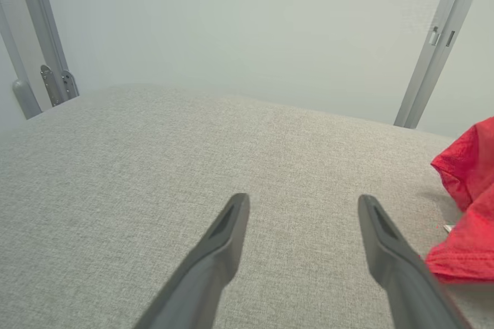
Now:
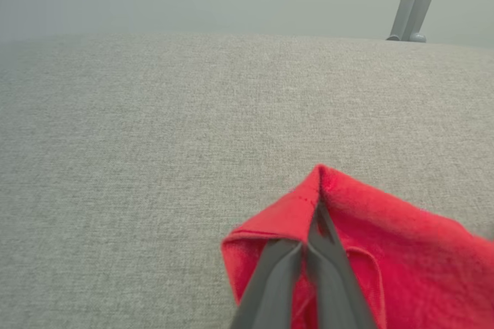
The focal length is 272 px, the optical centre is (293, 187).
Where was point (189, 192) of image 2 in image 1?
[242, 161]
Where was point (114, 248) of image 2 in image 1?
[201, 174]
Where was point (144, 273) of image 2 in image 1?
[214, 185]
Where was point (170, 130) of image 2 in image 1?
[236, 136]
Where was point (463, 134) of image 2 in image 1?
[402, 167]
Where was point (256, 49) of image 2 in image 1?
[291, 111]
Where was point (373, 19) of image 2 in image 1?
[381, 115]
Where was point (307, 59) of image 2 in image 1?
[320, 120]
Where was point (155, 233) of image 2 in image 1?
[223, 172]
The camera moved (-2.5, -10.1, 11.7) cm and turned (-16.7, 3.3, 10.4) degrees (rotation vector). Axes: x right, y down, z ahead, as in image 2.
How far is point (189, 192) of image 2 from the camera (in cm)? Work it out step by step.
In image 1: (242, 161)
Lens distortion: small
Without the rotation = (242, 161) rotated by (16.7, -3.3, -10.4) degrees = (210, 88)
Shift in y = 88 - 192 = -104 px
Pixels from centre = 88 - 187 = -99 px
Depth = (focal length * move down - pixels from centre * move ahead) / shift = (272 * (-10.1) - (-99) * 11.7) / (-104) = (-2747.2 - (-1158.3)) / (-104) = -1588.9 / (-104) = 15.3 cm
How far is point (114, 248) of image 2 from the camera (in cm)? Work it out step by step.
In image 1: (201, 174)
Lens distortion: small
Without the rotation = (201, 174) rotated by (16.7, -3.3, -10.4) degrees = (170, 110)
Shift in y = 110 - 248 = -138 px
Pixels from centre = 110 - 187 = -77 px
Depth = (focal length * move down - pixels from centre * move ahead) / shift = (272 * (-10.1) - (-77) * 11.7) / (-138) = (-2747.2 - (-900.9)) / (-138) = -1846.3 / (-138) = 13.4 cm
